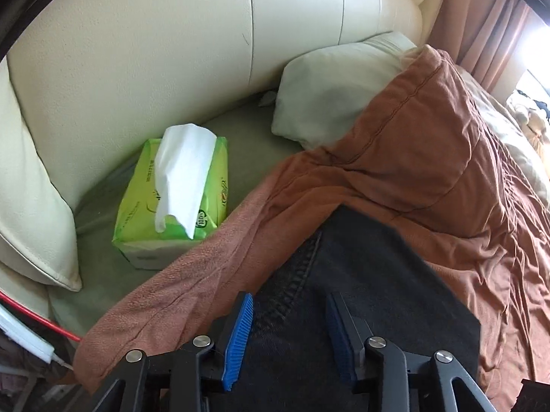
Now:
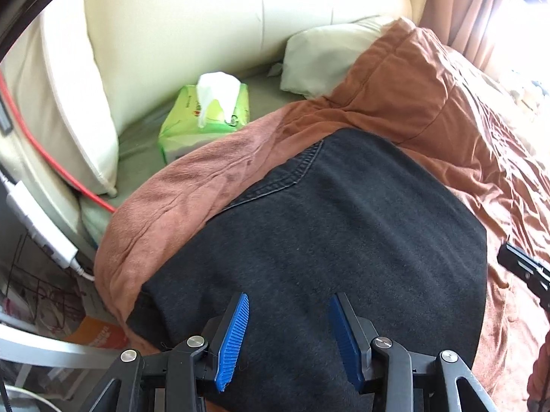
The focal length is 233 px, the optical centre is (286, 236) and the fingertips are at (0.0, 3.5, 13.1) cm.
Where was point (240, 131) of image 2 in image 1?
[209, 242]
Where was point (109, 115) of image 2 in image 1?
[56, 196]
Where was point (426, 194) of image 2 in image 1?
[428, 304]
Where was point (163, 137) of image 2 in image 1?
[117, 241]
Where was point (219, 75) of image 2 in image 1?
[186, 134]
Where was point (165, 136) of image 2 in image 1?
[119, 240]
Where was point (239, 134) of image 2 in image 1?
[208, 247]
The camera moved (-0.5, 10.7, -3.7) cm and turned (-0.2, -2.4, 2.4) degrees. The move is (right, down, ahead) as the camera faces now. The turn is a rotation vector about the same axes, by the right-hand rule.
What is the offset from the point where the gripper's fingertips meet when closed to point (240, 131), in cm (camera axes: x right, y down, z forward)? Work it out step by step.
Same point in image 1: (209, 242)
Lens distortion: too large to triangulate
Depth by eye ≈ 20.5 cm
Right of the camera ≈ -4.4 cm
Down from the camera ≈ -10.1 cm
Offset = (right, down, depth) - fingertips = (-4.4, -10.1, 20.5) - (0.0, 3.5, 13.1) = (-4.4, -13.6, 7.4) cm
Between the fingers? no
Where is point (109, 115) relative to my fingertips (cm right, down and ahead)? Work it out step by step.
Same point in image 1: (56, 196)
Lens distortion: too large to triangulate
Depth by eye ≈ 17.0 cm
Right of the camera ≈ -19.1 cm
Down from the camera ≈ -13.1 cm
Offset = (right, down, depth) - fingertips = (-19.1, -13.1, 17.0) - (0.0, 3.5, 13.1) = (-19.1, -16.6, 3.9) cm
Between the fingers? no
